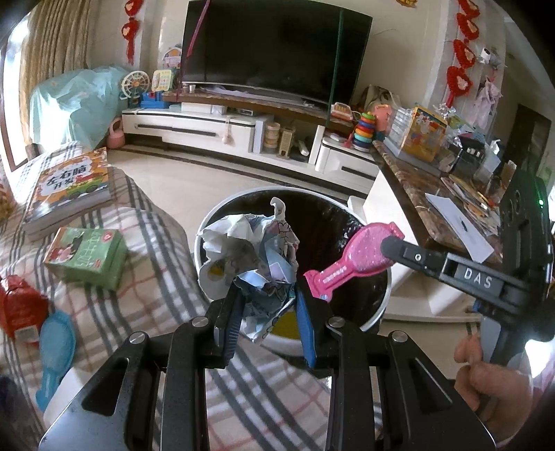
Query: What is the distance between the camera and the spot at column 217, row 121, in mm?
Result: 1194
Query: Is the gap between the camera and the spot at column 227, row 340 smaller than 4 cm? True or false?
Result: False
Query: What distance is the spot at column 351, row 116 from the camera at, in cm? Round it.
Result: 107
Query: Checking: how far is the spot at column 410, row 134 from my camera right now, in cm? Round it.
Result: 64
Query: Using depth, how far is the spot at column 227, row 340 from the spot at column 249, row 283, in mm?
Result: 34
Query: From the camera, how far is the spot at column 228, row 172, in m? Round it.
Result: 1.31
